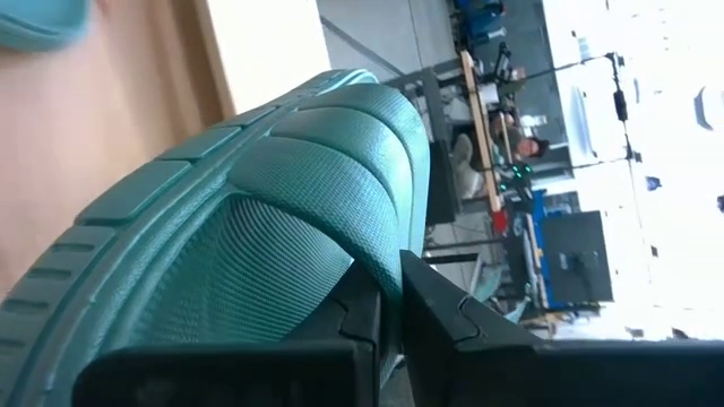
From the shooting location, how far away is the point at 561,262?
264.5cm

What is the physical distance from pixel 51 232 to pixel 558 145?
4389 mm

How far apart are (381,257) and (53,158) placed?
0.762ft

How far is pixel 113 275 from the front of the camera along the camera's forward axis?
0.07 meters

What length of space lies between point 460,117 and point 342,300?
3.17 m

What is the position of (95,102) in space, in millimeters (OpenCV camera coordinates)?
(-177, -65, 243)

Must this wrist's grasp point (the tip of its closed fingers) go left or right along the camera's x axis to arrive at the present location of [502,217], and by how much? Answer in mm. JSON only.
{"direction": "right", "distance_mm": 1163}

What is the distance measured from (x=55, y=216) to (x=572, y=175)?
14.423 ft

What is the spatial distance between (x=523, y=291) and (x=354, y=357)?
3261 millimetres

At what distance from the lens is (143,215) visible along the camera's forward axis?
3.31 inches

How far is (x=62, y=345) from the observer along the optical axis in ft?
0.22

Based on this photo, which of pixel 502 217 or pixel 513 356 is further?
pixel 502 217

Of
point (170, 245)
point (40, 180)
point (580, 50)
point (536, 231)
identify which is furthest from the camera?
point (580, 50)

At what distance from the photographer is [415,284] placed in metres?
0.08

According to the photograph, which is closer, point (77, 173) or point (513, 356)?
point (513, 356)

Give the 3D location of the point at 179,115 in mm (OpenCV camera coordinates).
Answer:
(-150, -70, 302)

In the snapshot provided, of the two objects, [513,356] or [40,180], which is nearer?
[513,356]

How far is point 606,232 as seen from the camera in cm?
254.7

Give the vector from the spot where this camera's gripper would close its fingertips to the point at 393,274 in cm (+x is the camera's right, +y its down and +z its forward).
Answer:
(-0.3, -0.1, -2.4)

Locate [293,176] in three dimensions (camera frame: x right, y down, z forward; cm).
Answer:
(-1.7, -0.6, 9.0)

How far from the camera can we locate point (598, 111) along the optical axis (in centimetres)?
370.9

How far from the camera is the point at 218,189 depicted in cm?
9.3

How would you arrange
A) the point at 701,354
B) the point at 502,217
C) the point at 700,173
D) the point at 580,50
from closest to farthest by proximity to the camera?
the point at 701,354 → the point at 502,217 → the point at 700,173 → the point at 580,50

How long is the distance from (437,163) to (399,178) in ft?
8.50

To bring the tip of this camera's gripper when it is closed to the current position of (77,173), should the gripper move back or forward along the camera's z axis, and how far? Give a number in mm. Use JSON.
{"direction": "forward", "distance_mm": 116}

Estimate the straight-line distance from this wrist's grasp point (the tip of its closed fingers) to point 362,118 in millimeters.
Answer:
47

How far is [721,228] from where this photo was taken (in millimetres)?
3414
